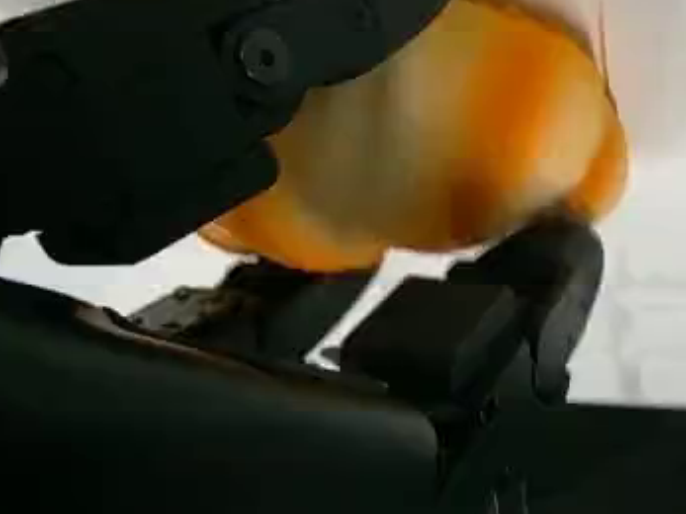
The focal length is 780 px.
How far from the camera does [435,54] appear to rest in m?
0.131

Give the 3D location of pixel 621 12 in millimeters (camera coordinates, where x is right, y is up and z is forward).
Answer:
(55, 48, 145)

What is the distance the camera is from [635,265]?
259 mm

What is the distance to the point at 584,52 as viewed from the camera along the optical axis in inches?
6.19

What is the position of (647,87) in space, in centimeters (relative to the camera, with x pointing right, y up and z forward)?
(6.8, 3.8, 16.5)

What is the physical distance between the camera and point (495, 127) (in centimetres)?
13.8

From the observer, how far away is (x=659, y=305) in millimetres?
290

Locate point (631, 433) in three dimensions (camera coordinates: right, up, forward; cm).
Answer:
(27.1, -16.7, 70.5)

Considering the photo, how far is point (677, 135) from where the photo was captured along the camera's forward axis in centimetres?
18.1

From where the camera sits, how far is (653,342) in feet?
1.103

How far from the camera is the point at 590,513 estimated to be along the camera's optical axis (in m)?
0.714

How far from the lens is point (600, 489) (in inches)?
28.01

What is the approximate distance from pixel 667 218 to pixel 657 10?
9.5cm

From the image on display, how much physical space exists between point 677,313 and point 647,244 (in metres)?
0.071
